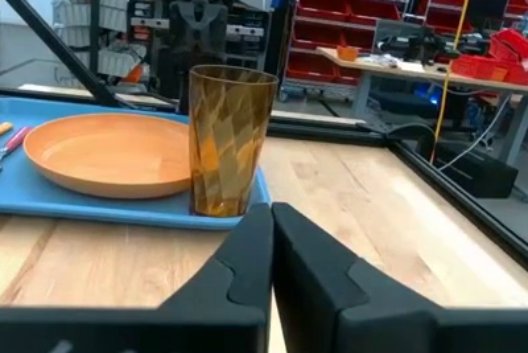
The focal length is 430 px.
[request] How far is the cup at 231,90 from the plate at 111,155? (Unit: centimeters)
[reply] It's about 24.4 cm.
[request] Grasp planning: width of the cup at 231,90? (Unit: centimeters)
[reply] Looks like 6.8 cm.
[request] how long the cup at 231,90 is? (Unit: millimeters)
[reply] I'd guess 153 mm.
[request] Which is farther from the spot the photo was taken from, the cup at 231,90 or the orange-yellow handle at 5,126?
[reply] That would be the orange-yellow handle.
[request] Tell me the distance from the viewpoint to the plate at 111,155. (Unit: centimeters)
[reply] 55.7 cm or so.
